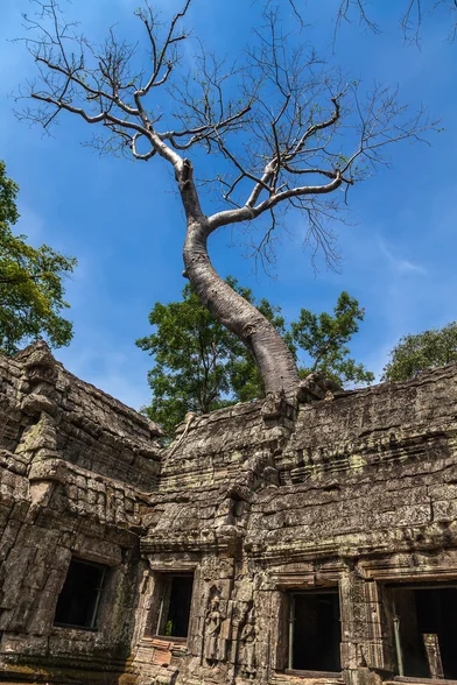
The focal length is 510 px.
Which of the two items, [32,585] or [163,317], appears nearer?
[32,585]

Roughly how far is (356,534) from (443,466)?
1360mm

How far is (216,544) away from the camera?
24.4 ft

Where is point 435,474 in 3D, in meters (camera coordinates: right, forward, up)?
(2.52, 6.20, -1.61)

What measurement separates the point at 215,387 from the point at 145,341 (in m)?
4.26

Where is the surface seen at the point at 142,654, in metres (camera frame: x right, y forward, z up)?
(-1.30, 7.71, -4.72)

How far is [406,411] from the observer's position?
8.13 metres

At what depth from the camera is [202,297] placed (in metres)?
16.5

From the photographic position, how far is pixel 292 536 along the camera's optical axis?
22.2 ft

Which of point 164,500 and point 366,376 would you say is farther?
point 366,376

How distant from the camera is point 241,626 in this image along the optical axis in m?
6.77

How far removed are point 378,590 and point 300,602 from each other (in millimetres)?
3490

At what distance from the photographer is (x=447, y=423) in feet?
23.8

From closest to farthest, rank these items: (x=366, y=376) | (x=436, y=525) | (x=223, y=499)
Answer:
(x=436, y=525) → (x=223, y=499) → (x=366, y=376)

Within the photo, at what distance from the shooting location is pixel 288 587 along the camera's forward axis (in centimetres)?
663

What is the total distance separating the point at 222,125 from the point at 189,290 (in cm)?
914

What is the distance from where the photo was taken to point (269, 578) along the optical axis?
6.81 m

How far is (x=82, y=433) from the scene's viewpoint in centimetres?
925

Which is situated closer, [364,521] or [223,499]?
[364,521]

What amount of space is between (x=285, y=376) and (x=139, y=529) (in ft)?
21.3

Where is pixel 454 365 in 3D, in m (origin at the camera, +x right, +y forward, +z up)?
(3.69, 8.34, -0.37)

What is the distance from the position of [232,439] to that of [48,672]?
190 inches

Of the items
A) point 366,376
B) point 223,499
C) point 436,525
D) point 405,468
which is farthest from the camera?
point 366,376
